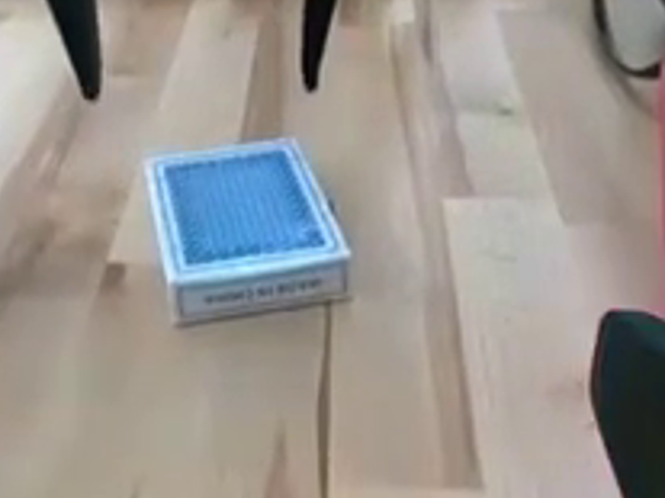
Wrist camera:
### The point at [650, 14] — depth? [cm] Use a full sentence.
The z-distance from the camera to the point at [650, 14] is 57.3 centimeters.

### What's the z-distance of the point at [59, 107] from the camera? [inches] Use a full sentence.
The point at [59, 107] sits 20.3 inches from the camera.

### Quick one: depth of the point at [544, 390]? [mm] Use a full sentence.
Relative to the camera, the point at [544, 390] sits at a depth of 344 millimeters.

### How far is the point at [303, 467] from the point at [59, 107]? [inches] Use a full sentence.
The 3D distance between the point at [303, 467] and the point at [59, 107] comes to 10.7 inches.

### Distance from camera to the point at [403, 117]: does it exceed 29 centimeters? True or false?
true

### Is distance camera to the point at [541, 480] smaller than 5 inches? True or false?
false

